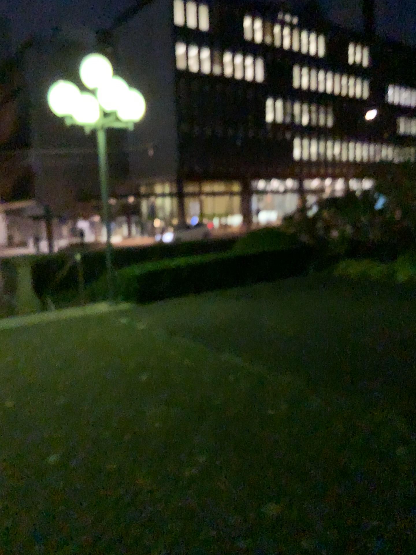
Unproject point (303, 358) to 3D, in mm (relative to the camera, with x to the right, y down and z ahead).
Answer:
(1002, 898, 4898)

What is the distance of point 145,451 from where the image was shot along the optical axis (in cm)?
310

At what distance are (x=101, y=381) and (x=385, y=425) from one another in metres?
2.56

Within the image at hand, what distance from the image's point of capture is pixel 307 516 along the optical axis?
238 centimetres

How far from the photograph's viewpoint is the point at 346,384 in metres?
4.14

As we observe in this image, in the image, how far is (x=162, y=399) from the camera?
13.1 feet

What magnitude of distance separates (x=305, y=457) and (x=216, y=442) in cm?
60

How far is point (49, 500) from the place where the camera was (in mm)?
2633

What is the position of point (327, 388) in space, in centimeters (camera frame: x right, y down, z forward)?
(104, 101, 407)

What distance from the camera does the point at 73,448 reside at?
10.5 feet

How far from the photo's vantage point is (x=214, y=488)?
8.73 feet

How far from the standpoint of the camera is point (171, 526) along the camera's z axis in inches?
92.7

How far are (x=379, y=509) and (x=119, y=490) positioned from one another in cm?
142

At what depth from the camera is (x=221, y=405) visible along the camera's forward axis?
380cm

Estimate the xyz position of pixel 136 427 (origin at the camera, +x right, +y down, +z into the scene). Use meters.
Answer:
(-0.52, 1.15, 3.47)
